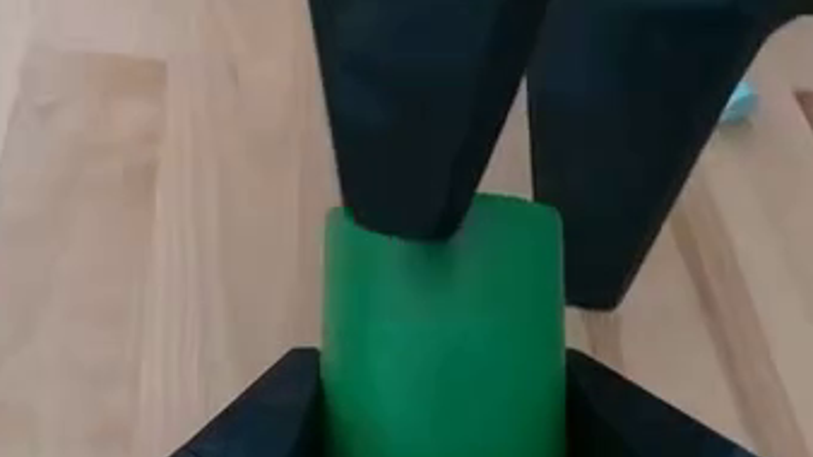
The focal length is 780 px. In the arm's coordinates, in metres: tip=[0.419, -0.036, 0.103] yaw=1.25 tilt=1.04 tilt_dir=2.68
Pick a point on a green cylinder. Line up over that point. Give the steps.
Green cylinder: pixel (443, 422)
Going straight down, the gripper lands at: (431, 398)
Error right in the picture: about -0.006 m
Error up in the picture: about -0.016 m
Picture right, in the arm's axes = (cos(yaw), sin(yaw)) = (cos(1.25), sin(1.25)) = (0.315, 0.949)
Picture up, in the arm's axes = (-sin(yaw), cos(yaw)) = (-0.949, 0.315)
Move = error right * picture right + error up * picture up = -0.006 * (0.315, 0.949) + (-0.016) * (-0.949, 0.315) = (0.013, -0.011) m
Goal = tip + move = (0.419, -0.036) + (0.013, -0.011) = (0.432, -0.047) m
Length of the move = sqrt(0.013^2 + (-0.011)^2) = 0.017 m
Already lined up (within 0.02 m)? 0.017 < 0.02, so yes
